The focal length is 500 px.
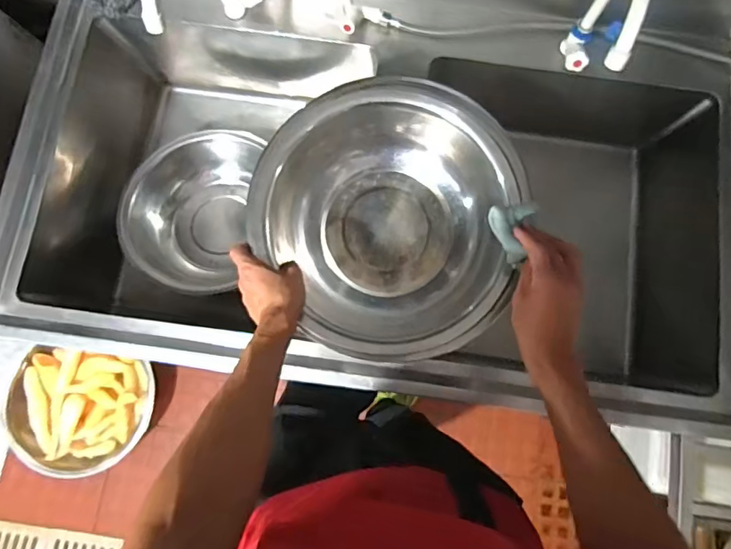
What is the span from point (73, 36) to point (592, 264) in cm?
110.6

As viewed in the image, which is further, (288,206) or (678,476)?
(678,476)

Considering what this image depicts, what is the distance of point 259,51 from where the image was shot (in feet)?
2.87

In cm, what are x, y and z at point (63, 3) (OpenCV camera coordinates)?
(-52.5, -47.7, 85.7)

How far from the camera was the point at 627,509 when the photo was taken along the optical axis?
0.48 metres

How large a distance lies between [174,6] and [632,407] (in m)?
1.12

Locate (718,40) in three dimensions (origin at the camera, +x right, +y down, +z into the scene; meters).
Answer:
(0.627, -0.416, 0.812)

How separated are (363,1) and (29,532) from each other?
5.632 feet

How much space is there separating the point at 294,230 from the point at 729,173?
70.7 cm

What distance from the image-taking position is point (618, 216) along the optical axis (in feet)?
3.43

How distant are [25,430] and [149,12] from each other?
1352 millimetres

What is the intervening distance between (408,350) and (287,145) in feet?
1.05

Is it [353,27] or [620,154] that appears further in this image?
[620,154]

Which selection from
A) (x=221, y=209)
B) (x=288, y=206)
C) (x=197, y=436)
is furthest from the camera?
(x=221, y=209)

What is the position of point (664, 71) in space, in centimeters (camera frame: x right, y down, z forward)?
(55.3, -37.6, 85.7)

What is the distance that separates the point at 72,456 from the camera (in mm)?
1484

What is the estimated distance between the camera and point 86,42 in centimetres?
85.6

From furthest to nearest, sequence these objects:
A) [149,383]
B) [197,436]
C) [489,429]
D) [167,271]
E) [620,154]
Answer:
[149,383], [620,154], [167,271], [489,429], [197,436]

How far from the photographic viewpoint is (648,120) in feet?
3.10

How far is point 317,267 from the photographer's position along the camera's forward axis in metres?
0.76

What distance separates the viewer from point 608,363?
103.8cm

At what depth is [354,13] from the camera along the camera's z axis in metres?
0.80
